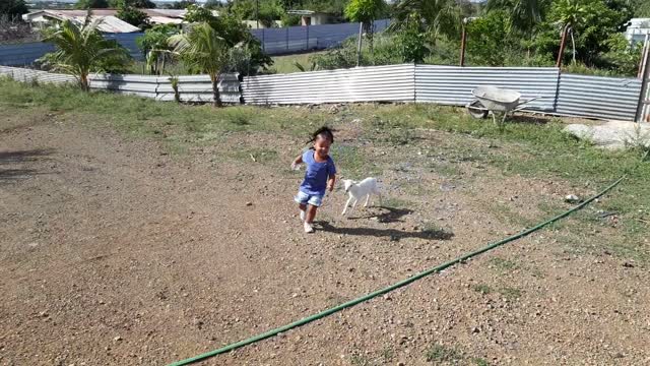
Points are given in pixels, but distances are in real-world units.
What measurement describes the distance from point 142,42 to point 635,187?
18876 millimetres

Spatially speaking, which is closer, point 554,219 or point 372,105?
point 554,219

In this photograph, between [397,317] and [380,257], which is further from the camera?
[380,257]

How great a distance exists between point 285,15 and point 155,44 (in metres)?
31.4

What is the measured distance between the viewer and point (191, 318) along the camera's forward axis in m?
4.08

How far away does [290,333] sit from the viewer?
3916mm

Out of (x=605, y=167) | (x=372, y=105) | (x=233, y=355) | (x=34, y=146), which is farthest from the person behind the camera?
(x=372, y=105)

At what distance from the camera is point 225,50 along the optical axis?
14.4 m

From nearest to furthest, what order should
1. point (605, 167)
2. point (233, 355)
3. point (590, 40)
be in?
point (233, 355), point (605, 167), point (590, 40)

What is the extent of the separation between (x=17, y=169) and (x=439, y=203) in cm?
663

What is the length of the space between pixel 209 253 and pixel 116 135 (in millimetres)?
6484

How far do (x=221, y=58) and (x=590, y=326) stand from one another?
39.3 ft

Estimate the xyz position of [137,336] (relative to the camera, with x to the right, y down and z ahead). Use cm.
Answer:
(-139, 113, 384)

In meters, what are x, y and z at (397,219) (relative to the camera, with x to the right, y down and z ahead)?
(0.85, 0.42, 6.06)

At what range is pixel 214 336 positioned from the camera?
3.88m

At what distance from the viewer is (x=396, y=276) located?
4.77 meters

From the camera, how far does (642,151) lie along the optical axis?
8.75 metres

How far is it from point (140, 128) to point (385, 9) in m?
11.2

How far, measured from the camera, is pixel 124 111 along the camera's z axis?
13.0 m

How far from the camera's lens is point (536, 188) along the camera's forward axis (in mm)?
7137

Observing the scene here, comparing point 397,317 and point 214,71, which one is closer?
point 397,317

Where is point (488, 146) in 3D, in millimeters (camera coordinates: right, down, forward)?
(2910, -644, 9258)

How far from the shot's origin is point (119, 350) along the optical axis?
3.67 metres
